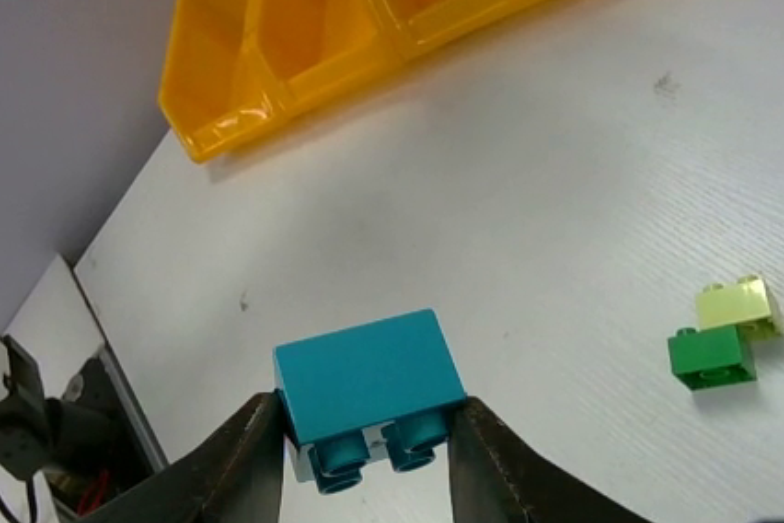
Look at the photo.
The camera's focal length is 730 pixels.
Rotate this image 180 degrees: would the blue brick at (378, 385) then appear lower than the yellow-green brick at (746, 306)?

No.

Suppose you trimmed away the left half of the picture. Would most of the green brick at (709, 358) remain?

Yes.

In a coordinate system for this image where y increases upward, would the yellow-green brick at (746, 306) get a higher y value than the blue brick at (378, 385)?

Yes.

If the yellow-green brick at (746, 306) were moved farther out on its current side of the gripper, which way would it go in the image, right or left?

Right.

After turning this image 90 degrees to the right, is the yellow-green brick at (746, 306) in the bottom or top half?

Bottom.

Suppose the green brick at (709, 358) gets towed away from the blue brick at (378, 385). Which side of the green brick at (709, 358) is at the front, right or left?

Right.

